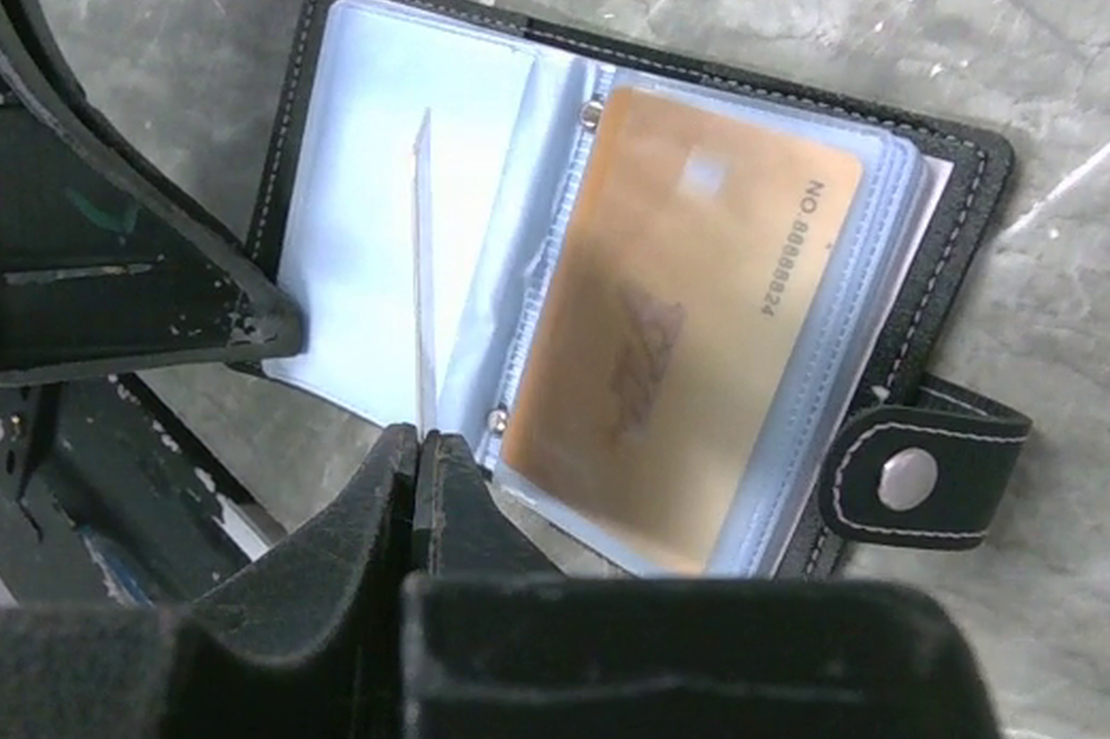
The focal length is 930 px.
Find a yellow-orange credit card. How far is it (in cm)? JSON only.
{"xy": [714, 201], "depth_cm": 17.0}
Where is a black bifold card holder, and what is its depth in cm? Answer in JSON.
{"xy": [618, 248], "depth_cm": 18.3}
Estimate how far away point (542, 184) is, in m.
0.19
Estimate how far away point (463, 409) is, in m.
0.21
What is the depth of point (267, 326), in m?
0.23
